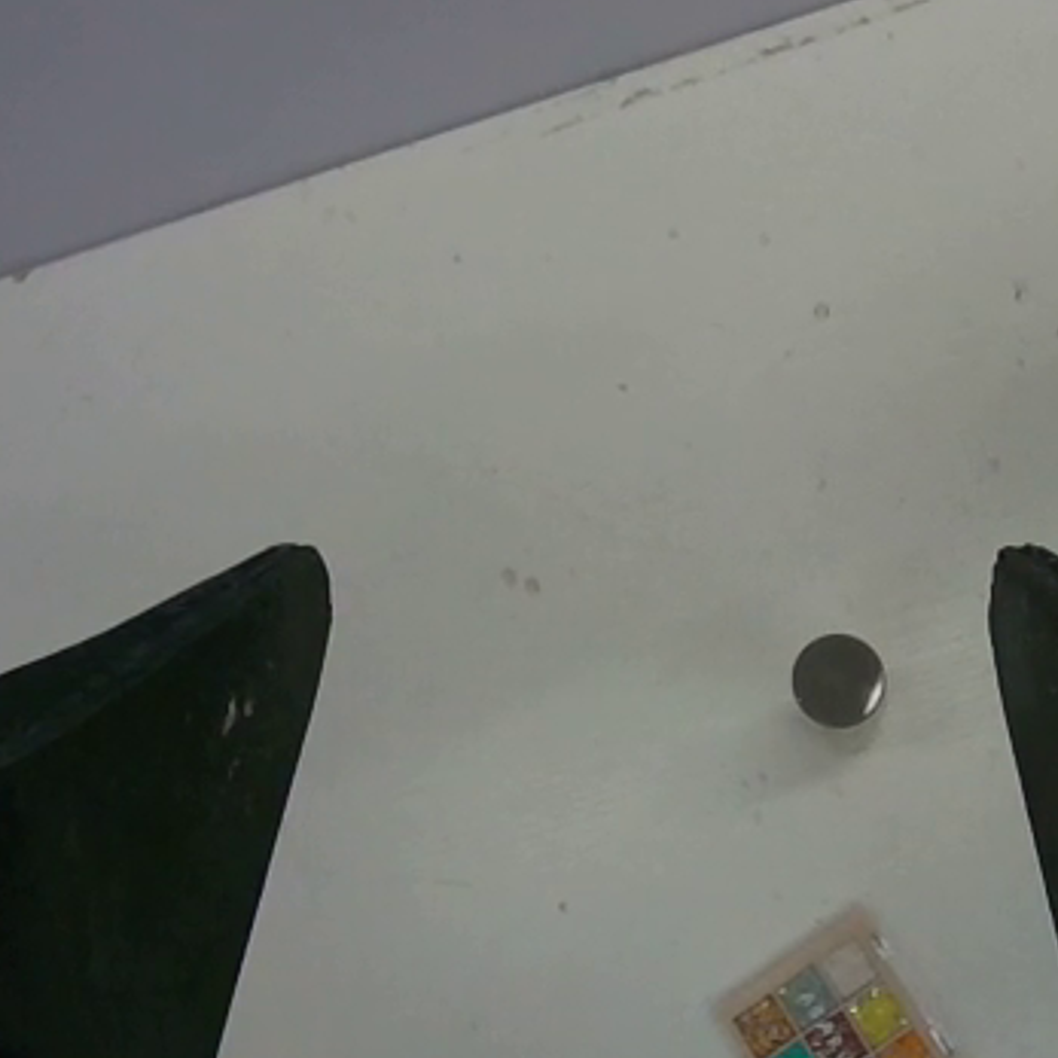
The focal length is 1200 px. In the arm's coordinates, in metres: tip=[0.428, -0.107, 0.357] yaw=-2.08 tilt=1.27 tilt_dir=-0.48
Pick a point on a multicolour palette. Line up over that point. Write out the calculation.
Multicolour palette: pixel (830, 1032)
Spot straight below the gripper: (784, 810)
Error right in the image ≈ 0.015 m
Error up in the image ≈ -0.081 m
Image right, in the arm's axes = (cos(yaw), sin(yaw)) = (cos(-2.08), sin(-2.08)) = (-0.487, -0.873)
Image up, in the arm's axes = (-sin(yaw), cos(yaw)) = (0.873, -0.487)
Move = error right × image right + error up × image up = 0.015 × (-0.487, -0.873) + (-0.081) × (0.873, -0.487) = (-0.078, 0.026) m
Target = tip + move = (0.428, -0.107) + (-0.078, 0.026) = (0.350, -0.081) m
Length of the move = √((-0.078)² + 0.026²) = 0.082 m
Lined up before the move (within 0.02 m)? 0.082 ≥ 0.02, so no
